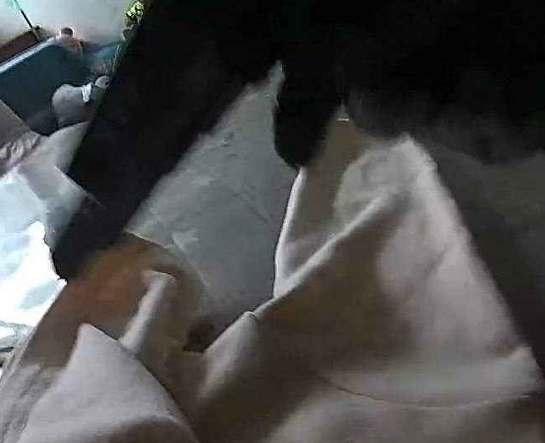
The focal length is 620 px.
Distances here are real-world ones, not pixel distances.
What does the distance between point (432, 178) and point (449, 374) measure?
0.150 metres

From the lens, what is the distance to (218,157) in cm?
49.6

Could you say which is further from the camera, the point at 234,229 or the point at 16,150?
the point at 16,150

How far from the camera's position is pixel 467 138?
20.3 cm

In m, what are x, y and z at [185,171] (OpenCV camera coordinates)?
(-0.069, -0.041, 0.497)

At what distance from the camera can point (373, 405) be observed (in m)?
0.193

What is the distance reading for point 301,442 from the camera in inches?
7.22

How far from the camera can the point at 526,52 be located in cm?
17.7

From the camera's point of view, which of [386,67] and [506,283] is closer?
[386,67]

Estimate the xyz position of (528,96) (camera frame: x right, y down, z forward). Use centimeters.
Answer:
(8.3, -4.2, 18.5)

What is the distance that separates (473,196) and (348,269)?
95 mm

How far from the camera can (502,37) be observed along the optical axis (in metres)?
0.175

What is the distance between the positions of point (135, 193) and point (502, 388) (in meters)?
0.134

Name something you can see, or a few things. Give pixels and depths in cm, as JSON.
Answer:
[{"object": "cream garment", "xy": [390, 349], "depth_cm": 22.7}]

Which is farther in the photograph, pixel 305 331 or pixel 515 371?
pixel 305 331

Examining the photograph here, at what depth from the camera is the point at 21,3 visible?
2.678 metres

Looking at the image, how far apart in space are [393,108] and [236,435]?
118 millimetres

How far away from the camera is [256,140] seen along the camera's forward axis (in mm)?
501
